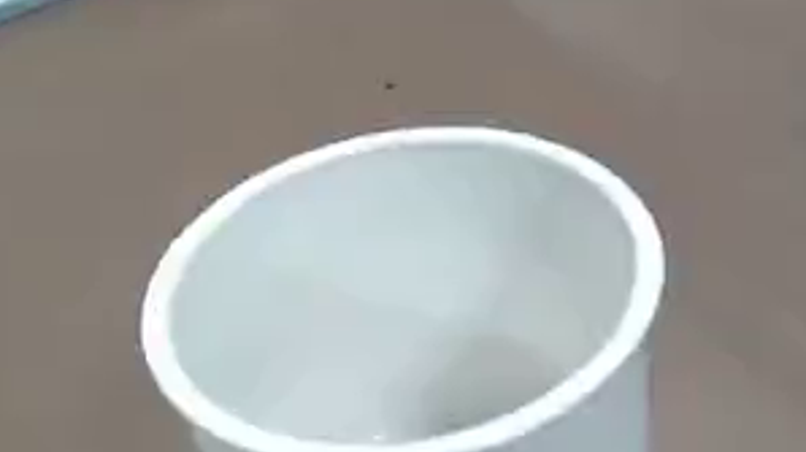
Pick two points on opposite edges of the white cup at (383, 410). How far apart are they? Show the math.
Physical span ≈ 7.9 cm
Opposite edges: (169, 398), (645, 425)
Span in the image = √((645 - 169)² + (425 - 398)²) = 477 px
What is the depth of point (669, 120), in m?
0.38
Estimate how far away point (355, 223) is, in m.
0.23
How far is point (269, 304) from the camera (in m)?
0.22
